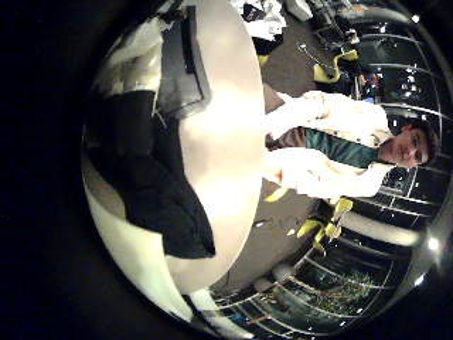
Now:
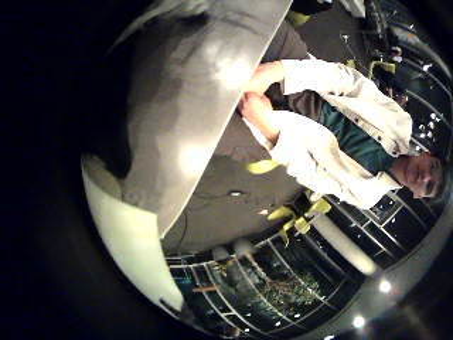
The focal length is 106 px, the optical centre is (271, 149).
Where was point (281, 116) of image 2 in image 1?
[278, 156]
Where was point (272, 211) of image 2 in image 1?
[299, 228]
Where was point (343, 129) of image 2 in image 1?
[328, 144]
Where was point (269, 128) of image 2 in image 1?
[273, 168]
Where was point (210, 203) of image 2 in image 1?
hidden
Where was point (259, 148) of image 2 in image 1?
[271, 184]
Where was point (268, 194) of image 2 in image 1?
[289, 215]
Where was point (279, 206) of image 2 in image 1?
[304, 221]
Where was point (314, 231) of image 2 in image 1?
[348, 231]
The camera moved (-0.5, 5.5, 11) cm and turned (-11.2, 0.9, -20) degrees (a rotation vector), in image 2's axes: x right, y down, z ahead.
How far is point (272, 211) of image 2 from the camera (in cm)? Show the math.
In image 1: (299, 228)
Lens distortion: too large to triangulate
Depth ≈ 222.4 cm
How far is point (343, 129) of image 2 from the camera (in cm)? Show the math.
In image 1: (328, 144)
Lens distortion: too large to triangulate
Depth ≈ 35.4 cm
